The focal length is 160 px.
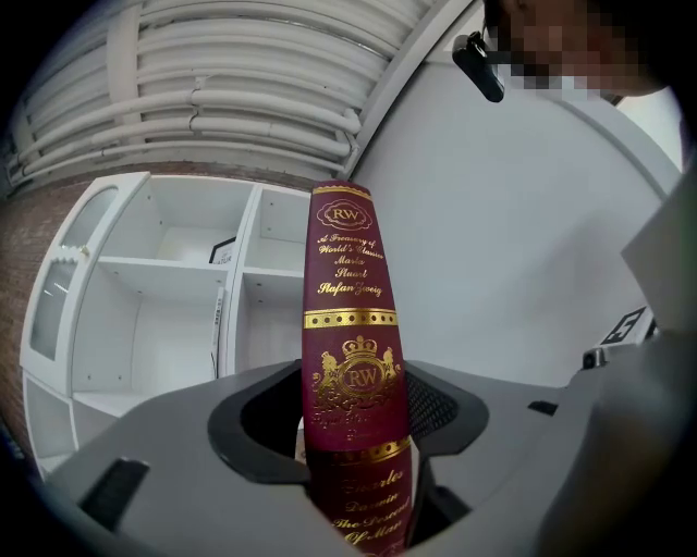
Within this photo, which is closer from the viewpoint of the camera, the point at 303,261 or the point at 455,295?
the point at 455,295

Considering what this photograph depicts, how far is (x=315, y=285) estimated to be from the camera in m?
0.099

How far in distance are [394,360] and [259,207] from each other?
1.811 feet

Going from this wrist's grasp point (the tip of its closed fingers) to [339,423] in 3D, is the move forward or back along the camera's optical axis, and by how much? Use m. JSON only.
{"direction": "back", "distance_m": 0.039}

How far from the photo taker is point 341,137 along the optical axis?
954 millimetres

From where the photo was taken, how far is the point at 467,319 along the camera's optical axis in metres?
0.446

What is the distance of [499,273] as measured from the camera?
1.217 ft

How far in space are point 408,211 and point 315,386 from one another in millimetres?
786

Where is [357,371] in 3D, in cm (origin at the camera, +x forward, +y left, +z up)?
(8.1, -0.5, -5.0)

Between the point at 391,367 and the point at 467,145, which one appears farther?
the point at 467,145

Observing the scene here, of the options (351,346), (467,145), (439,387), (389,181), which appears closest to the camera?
(439,387)

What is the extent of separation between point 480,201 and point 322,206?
56.9cm

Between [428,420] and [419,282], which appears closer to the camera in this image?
[428,420]

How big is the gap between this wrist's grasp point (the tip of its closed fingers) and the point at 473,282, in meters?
0.507

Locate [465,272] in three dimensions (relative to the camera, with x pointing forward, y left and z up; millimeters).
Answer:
(467, -377, 20)

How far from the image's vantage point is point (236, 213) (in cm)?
51.3

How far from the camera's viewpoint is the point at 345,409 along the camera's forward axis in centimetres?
7.4

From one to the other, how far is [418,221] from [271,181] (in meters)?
0.911

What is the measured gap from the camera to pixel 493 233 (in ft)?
1.266

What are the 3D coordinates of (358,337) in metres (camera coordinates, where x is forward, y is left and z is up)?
(0.088, -0.005, -0.033)

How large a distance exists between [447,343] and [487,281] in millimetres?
247

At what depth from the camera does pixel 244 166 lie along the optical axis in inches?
33.99

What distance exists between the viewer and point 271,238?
25.56 inches

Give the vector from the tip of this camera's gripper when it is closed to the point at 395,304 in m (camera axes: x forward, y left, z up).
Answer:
(0.635, -0.211, -0.065)

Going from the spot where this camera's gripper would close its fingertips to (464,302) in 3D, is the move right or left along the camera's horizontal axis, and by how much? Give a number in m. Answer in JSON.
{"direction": "right", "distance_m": 0.363}

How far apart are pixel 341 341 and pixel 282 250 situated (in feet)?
2.118

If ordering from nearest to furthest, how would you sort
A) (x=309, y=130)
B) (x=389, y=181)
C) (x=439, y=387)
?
(x=439, y=387)
(x=389, y=181)
(x=309, y=130)
